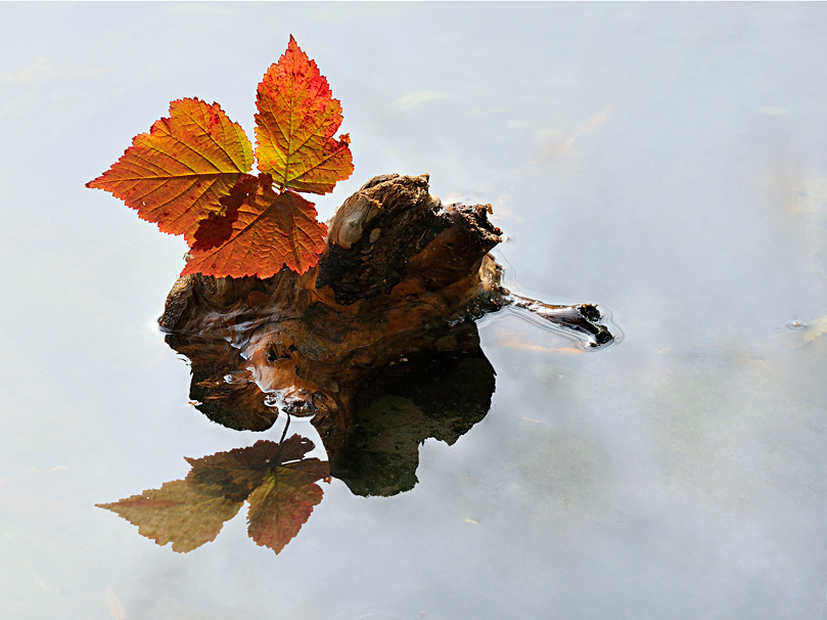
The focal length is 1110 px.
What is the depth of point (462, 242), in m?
0.627
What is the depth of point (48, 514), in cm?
57.0
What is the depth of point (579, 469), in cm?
57.4
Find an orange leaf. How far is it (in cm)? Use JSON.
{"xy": [180, 167], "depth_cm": 57.7}
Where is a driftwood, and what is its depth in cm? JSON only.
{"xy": [362, 335], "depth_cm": 63.6}
